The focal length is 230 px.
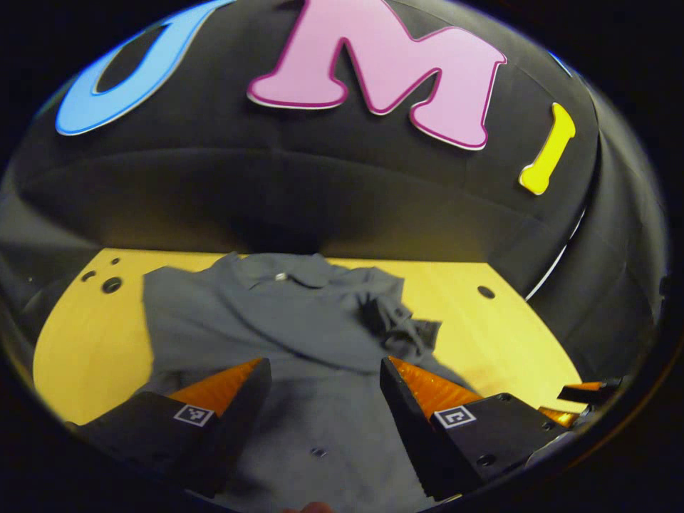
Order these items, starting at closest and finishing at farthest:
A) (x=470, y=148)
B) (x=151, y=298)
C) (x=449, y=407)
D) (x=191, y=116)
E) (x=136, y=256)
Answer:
(x=449, y=407) → (x=191, y=116) → (x=151, y=298) → (x=470, y=148) → (x=136, y=256)

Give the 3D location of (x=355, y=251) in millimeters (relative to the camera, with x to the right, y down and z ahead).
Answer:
(27, -11, 466)

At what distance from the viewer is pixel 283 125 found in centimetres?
23.1

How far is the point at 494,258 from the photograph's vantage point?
1.917 feet

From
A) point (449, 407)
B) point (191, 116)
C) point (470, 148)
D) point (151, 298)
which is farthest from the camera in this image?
point (470, 148)

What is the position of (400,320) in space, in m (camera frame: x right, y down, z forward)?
(0.076, 0.092, 0.273)

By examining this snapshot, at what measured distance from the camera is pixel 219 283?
307 millimetres

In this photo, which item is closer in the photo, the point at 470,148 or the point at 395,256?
the point at 470,148

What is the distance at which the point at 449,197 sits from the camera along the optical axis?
0.368 meters

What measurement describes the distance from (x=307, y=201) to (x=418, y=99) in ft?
0.790

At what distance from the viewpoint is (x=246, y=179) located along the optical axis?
28.6 centimetres

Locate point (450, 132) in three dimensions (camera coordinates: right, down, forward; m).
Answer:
(0.162, -0.205, 0.261)

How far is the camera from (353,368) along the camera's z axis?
0.786 ft

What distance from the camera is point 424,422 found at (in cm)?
6.4

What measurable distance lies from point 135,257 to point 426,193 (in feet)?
2.018

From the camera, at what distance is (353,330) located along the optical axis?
0.288 meters

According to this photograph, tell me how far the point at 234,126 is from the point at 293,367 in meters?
0.340

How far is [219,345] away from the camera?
225 mm

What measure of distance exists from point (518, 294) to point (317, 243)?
55.3 cm

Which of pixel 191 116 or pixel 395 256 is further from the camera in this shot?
pixel 395 256

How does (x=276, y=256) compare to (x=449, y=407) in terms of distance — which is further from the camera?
(x=276, y=256)

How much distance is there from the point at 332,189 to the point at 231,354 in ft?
0.950

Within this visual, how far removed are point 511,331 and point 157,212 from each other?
719 mm
